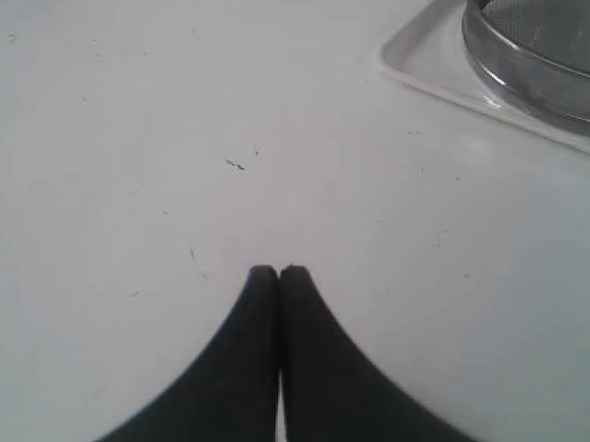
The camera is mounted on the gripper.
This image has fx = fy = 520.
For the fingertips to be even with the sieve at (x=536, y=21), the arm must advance 31.4cm.
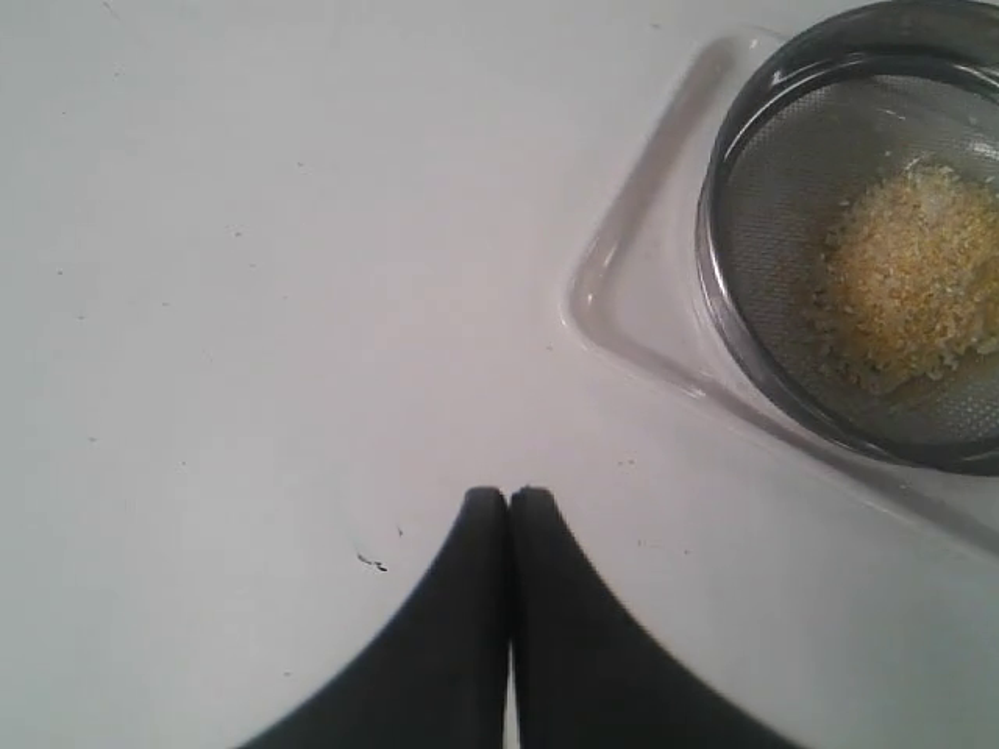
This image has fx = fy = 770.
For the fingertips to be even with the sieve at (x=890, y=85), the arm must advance 30.0cm.
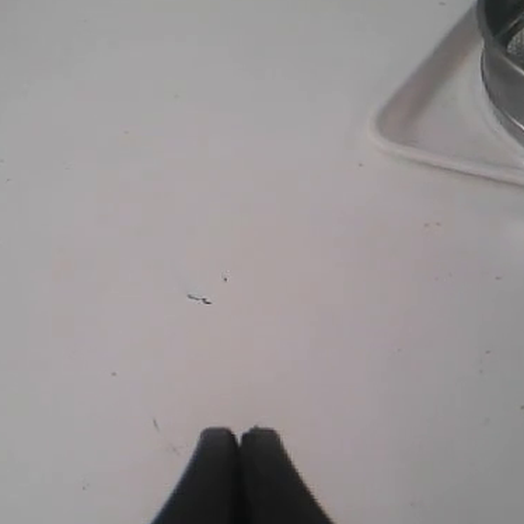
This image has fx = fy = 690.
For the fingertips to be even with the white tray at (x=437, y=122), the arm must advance 29.1cm.
